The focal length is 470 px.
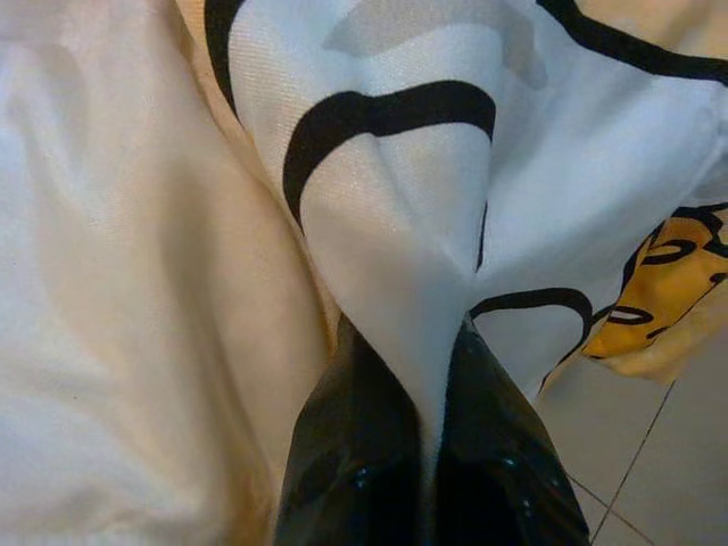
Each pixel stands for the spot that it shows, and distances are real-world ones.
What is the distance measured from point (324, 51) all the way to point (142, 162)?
4.7 centimetres

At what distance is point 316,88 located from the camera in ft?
0.219

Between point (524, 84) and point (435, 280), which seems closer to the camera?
point (435, 280)

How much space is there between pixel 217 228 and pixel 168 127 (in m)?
0.023

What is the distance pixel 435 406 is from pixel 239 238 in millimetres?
52

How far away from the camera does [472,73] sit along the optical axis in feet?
0.230

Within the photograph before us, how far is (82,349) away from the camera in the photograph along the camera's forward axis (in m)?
0.090

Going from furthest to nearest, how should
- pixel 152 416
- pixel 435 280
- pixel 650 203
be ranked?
pixel 650 203 → pixel 152 416 → pixel 435 280

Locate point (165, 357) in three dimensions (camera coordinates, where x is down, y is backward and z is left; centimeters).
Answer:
(1.6, -8.9, 4.0)

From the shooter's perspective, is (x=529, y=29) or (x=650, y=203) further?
(x=650, y=203)

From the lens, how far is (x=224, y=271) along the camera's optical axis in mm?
92

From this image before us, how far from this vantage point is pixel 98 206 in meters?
0.093

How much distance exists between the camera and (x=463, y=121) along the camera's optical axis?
67 mm

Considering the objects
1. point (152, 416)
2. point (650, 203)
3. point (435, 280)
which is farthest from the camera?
point (650, 203)

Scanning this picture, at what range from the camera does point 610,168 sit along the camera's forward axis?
103mm

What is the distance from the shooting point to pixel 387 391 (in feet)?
0.202

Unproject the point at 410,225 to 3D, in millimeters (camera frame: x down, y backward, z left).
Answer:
(-6, -61, -6)

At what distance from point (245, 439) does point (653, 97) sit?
12.1 cm

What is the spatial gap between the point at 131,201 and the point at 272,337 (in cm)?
3.9

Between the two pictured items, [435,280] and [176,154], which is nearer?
[435,280]

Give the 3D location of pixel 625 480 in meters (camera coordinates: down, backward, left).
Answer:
(0.304, -0.668, -0.378)

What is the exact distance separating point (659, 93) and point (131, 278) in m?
0.126

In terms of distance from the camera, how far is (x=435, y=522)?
6.2 centimetres
